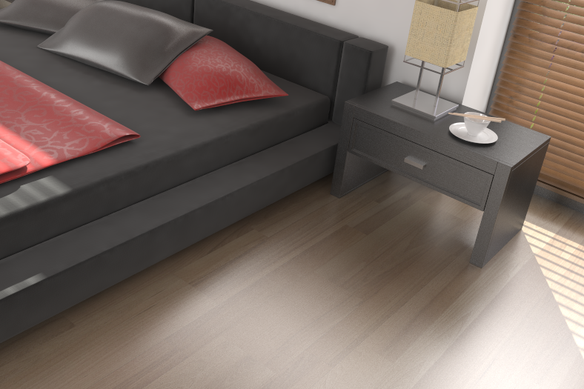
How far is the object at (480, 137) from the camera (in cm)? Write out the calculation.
Edge pixels: (449, 128), (497, 139)
Actual size: about 18.4 cm
Size in pixels = sqrt((497 - 449)^2 + (139 - 128)^2) = 49 px
Focal length: about 660 px
Depth = focal length * actual size / size in pixels = 660 * 18.4 / 49 = 247.8 cm
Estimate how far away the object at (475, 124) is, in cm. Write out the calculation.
Edge pixels: (464, 122), (490, 122)
Actual size: about 9.4 cm
Size in pixels = 490 - 464 = 26 px
Depth = focal length * actual size / size in pixels = 660 * 9.4 / 26 = 238.6 cm
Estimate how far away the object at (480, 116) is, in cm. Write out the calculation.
Edge pixels: (450, 112), (505, 120)
Actual size: about 20.5 cm
Size in pixels = sqrt((505 - 450)^2 + (120 - 112)^2) = 56 px
Depth = focal length * actual size / size in pixels = 660 * 20.5 / 56 = 241.6 cm
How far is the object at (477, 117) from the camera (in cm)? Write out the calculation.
Edge pixels: (450, 112), (503, 121)
Actual size: about 19.4 cm
Size in pixels = sqrt((503 - 450)^2 + (121 - 112)^2) = 54 px
Depth = focal length * actual size / size in pixels = 660 * 19.4 / 54 = 237.1 cm
